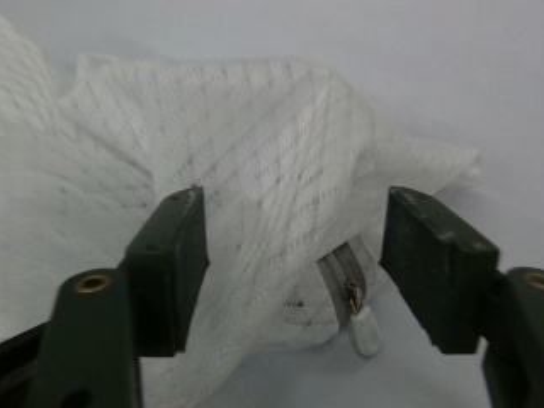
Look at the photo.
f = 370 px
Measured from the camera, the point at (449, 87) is 17.6 cm away.
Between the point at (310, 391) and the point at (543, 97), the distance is 15.9 cm.
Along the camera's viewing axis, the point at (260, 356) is 13.8 cm out.
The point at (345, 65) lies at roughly 19.9 cm from the camera.
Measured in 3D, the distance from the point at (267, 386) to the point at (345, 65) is 16.1 cm.
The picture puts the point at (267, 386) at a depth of 14.1 cm.
